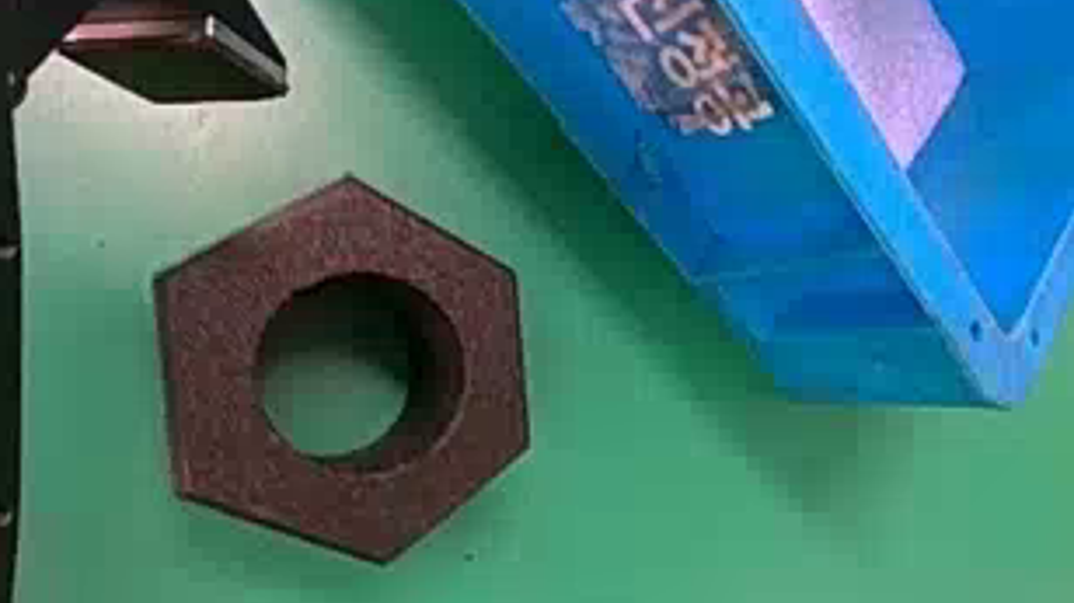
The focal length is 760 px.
Operator: The nut @ x=214, y=364: how wide?
Robot: 84 millimetres.
Operator: Judging from the image, how far is the nut @ x=214, y=364 from the blue bin @ x=782, y=284?
Robot: 182 millimetres.
Operator: Between the nut @ x=214, y=364 and the blue bin @ x=782, y=284, which is at greater depth?
Robot: The blue bin.
